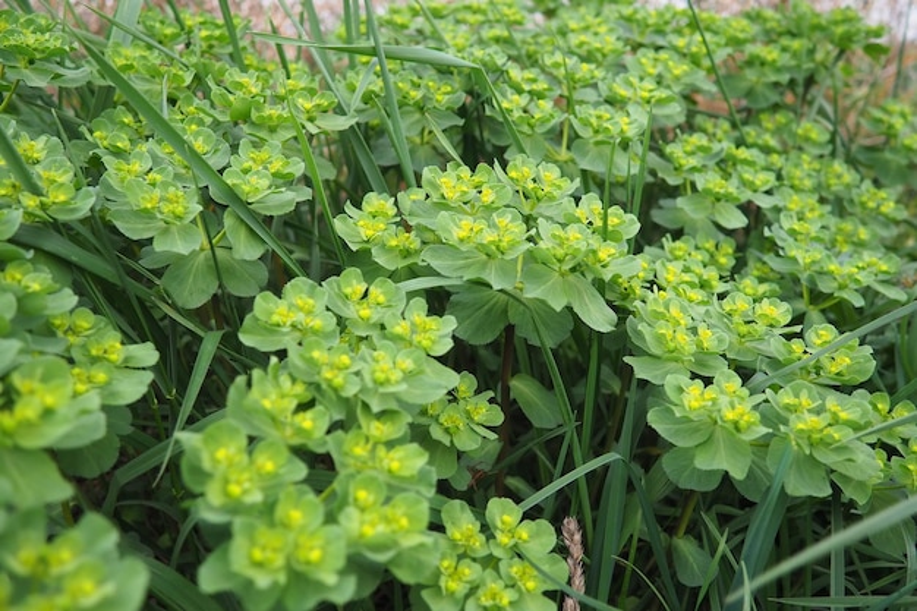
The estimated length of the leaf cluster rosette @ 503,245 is 0.100 meters.
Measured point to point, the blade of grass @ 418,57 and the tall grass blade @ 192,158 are 0.098 meters apart.
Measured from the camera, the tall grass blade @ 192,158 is 0.416 meters away.
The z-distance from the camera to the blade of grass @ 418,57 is 0.471 meters.
